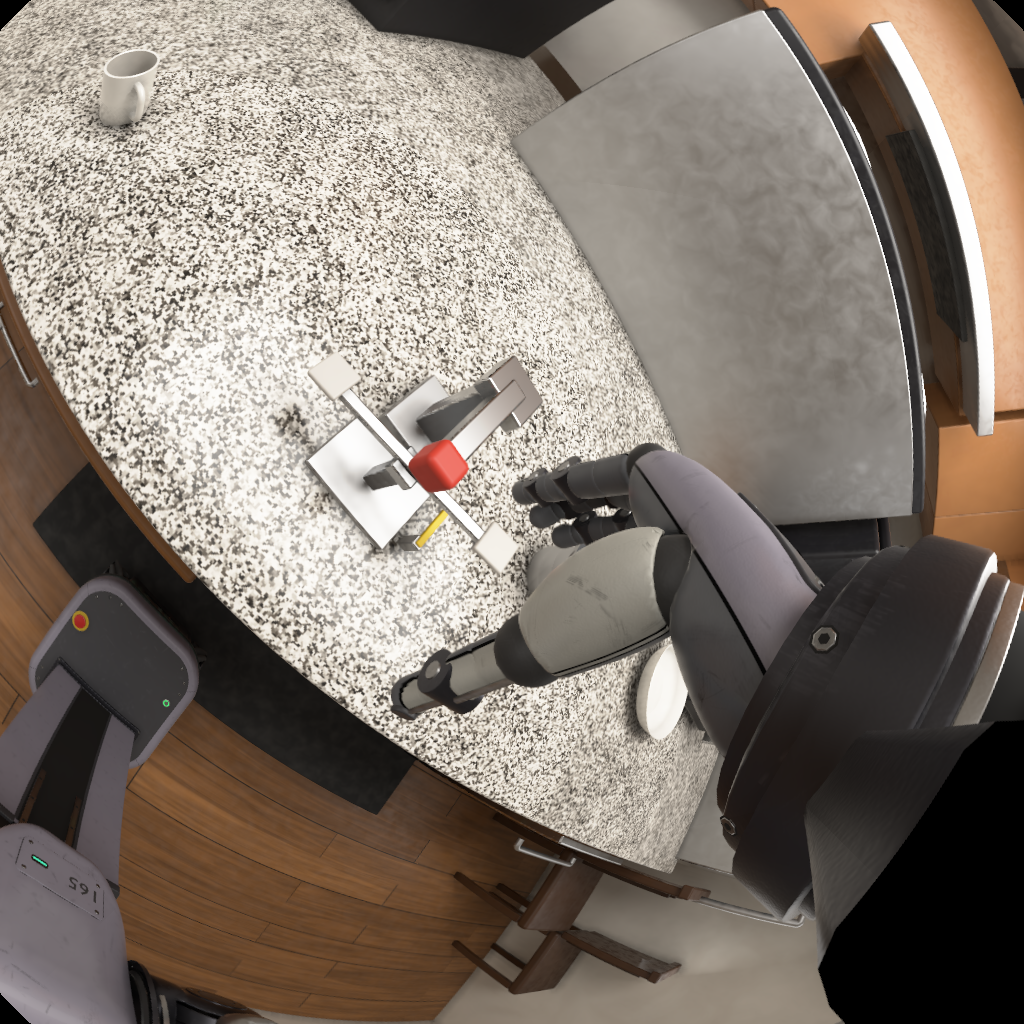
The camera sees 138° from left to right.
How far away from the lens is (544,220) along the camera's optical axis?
848 millimetres

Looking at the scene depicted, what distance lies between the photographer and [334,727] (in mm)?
1259

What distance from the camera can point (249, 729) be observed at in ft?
3.444

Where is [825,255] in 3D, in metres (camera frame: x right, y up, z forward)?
(0.682, 0.558, 0.622)

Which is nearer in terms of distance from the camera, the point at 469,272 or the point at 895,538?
the point at 469,272

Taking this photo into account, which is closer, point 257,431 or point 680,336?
point 257,431

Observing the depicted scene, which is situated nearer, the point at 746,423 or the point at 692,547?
the point at 692,547

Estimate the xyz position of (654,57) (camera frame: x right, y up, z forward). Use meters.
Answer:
(0.300, 0.957, 0.480)

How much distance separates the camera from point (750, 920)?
3.713 ft

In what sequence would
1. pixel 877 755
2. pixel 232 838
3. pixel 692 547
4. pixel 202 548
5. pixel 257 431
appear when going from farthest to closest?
pixel 232 838
pixel 257 431
pixel 202 548
pixel 692 547
pixel 877 755

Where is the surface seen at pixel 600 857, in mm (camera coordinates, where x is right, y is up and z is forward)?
(267, -1042, 961)

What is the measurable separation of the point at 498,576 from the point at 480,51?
153.5 cm

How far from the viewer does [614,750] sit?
0.888 meters

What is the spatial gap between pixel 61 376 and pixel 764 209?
1206 millimetres

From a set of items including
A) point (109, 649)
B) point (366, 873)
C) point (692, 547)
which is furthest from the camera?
point (366, 873)

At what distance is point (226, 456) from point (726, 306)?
41.12 inches

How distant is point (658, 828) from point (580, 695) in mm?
810

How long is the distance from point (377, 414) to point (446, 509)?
0.187 meters

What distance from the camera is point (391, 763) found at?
1.390 m

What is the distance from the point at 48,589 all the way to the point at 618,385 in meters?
1.693

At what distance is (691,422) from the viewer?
113.4 cm

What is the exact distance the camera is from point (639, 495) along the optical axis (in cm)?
10.0

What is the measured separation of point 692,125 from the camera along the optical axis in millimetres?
573
